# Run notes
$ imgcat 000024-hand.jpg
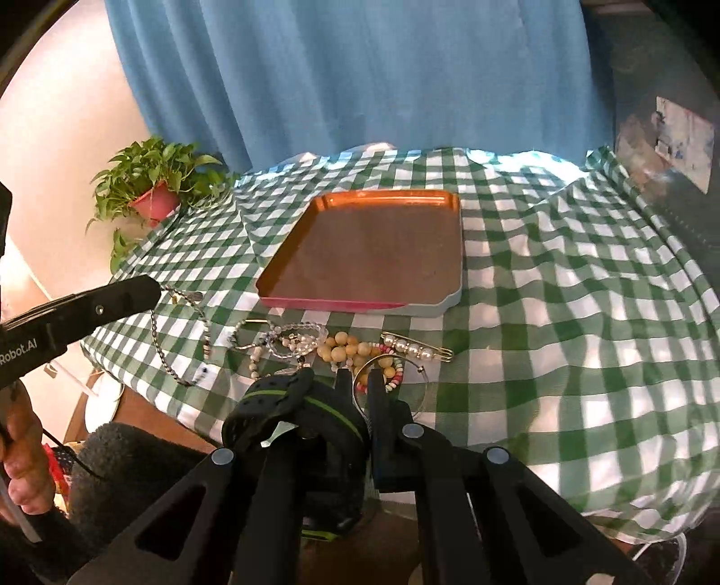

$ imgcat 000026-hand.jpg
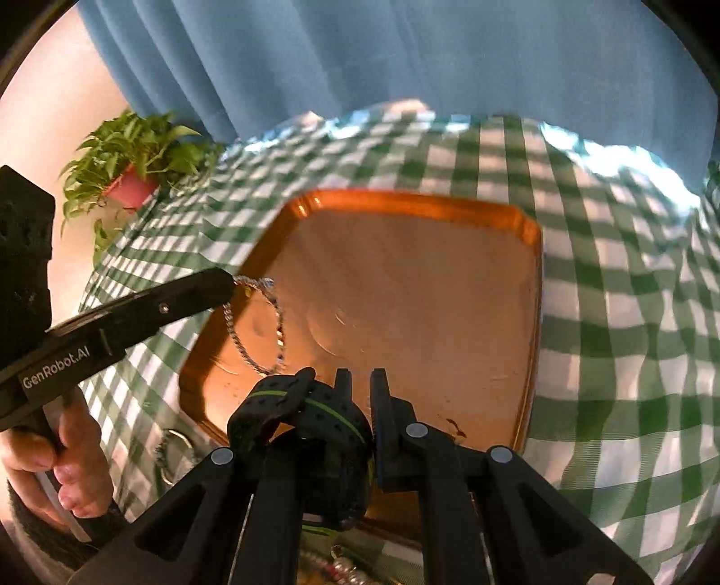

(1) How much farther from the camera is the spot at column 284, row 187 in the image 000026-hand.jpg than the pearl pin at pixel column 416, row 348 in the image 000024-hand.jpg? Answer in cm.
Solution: 9.4 cm.
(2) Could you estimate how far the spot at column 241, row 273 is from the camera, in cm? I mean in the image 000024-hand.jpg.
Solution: Roughly 38.5 cm.
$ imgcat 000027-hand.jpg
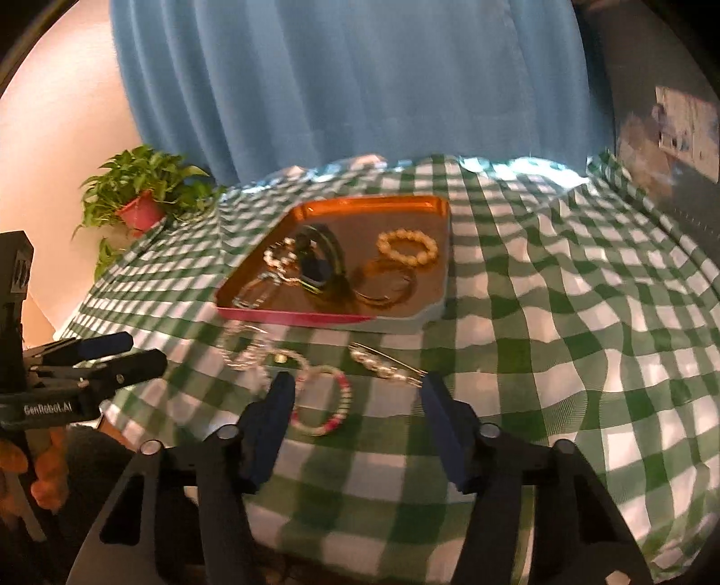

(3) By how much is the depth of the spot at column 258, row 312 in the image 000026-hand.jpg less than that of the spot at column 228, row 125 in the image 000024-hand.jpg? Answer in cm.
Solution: 35.2 cm.
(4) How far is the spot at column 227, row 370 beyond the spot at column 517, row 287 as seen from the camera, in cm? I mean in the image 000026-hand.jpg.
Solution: Roughly 3.0 cm.
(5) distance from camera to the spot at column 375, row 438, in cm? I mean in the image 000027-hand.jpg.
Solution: Roughly 15.6 cm.
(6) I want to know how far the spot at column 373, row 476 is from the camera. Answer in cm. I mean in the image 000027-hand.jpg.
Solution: Roughly 13.8 cm.
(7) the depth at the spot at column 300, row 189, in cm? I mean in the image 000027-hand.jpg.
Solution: Roughly 55.8 cm.
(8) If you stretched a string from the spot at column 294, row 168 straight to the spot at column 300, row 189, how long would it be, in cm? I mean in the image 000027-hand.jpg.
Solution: Roughly 15.7 cm.
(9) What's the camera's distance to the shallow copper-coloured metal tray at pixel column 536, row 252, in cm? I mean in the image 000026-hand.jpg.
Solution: Roughly 17.8 cm.
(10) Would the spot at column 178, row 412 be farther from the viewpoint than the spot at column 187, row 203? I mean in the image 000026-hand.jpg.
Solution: Nope.
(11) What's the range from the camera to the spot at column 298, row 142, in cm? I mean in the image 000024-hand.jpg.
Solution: Roughly 64.5 cm.
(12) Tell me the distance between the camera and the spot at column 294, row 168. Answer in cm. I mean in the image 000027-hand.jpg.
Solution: Roughly 66.0 cm.
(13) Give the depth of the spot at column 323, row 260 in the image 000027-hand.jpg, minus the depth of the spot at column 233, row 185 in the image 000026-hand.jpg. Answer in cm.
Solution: -11.5 cm.
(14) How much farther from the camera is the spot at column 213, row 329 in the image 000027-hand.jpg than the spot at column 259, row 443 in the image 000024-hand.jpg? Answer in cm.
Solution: 19.2 cm.
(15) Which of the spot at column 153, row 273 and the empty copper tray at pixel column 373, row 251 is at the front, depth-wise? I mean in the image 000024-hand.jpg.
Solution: The empty copper tray at pixel column 373, row 251.
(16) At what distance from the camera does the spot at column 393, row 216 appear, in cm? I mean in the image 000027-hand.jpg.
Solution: Roughly 37.4 cm.
